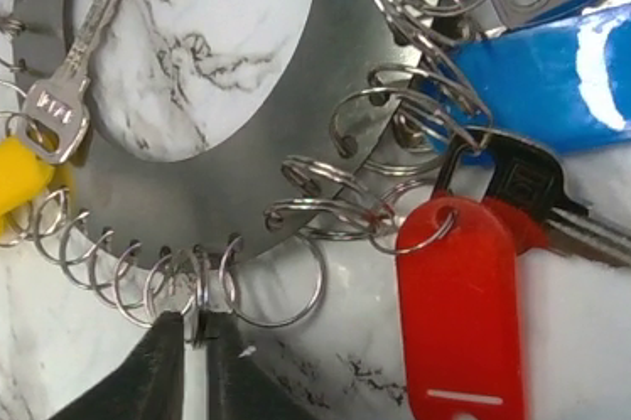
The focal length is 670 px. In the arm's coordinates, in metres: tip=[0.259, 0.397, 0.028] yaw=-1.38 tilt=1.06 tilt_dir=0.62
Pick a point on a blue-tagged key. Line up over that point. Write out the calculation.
Blue-tagged key: at (620, 75)
Where the gripper would land: (212, 325)
Error right in the image: about 0.085 m
Error up in the image: about 0.043 m
Image right, in the arm's axes = (cos(yaw), sin(yaw)) = (cos(-1.38), sin(-1.38)) = (0.190, -0.982)
Image up, in the arm's axes = (-sin(yaw), cos(yaw)) = (0.982, 0.190)
Move = error right * image right + error up * image up = 0.085 * (0.190, -0.982) + 0.043 * (0.982, 0.190) = (0.058, -0.075) m
New position = tip + move = (0.259, 0.397) + (0.058, -0.075) = (0.317, 0.322) m
Distance to move = sqrt(0.058^2 + (-0.075)^2) = 0.095 m
Lined up before the move (within 0.02 m)? 0.095 >= 0.02, so no
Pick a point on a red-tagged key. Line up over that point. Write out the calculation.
Red-tagged key: at (456, 282)
Where the gripper would land: (212, 325)
Error right in the image: about 0.058 m
Error up in the image: about 0.010 m
Image right, in the arm's axes = (cos(yaw), sin(yaw)) = (cos(-1.38), sin(-1.38)) = (0.190, -0.982)
Image up, in the arm's axes = (-sin(yaw), cos(yaw)) = (0.982, 0.190)
Move = error right * image right + error up * image up = 0.058 * (0.190, -0.982) + 0.010 * (0.982, 0.190) = (0.021, -0.055) m
New position = tip + move = (0.259, 0.397) + (0.021, -0.055) = (0.280, 0.342) m
Distance to move = sqrt(0.021^2 + (-0.055)^2) = 0.059 m
Lined up before the move (within 0.02 m)? 0.059 >= 0.02, so no
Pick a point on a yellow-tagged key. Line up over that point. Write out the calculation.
Yellow-tagged key: at (5, 176)
Where the gripper would land: (212, 325)
Error right in the image: about -0.067 m
Error up in the image: about 0.040 m
Image right, in the arm's axes = (cos(yaw), sin(yaw)) = (cos(-1.38), sin(-1.38)) = (0.190, -0.982)
Image up, in the arm's axes = (-sin(yaw), cos(yaw)) = (0.982, 0.190)
Move = error right * image right + error up * image up = -0.067 * (0.190, -0.982) + 0.040 * (0.982, 0.190) = (0.027, 0.073) m
New position = tip + move = (0.259, 0.397) + (0.027, 0.073) = (0.286, 0.470) m
Distance to move = sqrt(0.027^2 + 0.073^2) = 0.078 m
Lined up before the move (within 0.02 m)? 0.078 >= 0.02, so no
